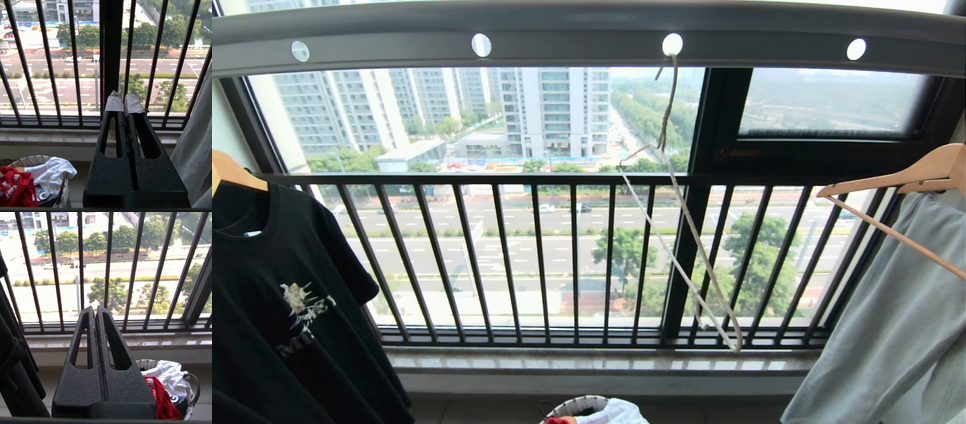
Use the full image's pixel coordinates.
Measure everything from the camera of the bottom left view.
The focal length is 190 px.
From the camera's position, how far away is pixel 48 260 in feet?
2.896

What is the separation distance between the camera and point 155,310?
46.80 inches

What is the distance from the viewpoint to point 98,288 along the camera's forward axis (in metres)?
1.029

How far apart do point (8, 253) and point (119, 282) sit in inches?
22.16

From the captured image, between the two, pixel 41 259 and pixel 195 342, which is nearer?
pixel 41 259

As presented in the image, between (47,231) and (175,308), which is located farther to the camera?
(175,308)

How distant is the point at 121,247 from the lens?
0.885 metres

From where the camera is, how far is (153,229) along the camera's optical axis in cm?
85.1

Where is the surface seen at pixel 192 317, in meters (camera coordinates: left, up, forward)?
(-0.503, 0.004, 1.217)

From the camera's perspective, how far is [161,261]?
94.6cm

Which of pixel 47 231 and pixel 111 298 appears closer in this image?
pixel 47 231

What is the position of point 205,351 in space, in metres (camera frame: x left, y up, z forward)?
(-0.595, -0.206, 1.260)

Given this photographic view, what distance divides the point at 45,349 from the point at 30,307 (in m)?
0.264

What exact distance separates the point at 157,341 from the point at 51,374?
28.53 inches

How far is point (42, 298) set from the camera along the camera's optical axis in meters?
1.028

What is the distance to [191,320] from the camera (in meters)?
1.227

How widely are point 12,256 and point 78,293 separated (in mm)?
375
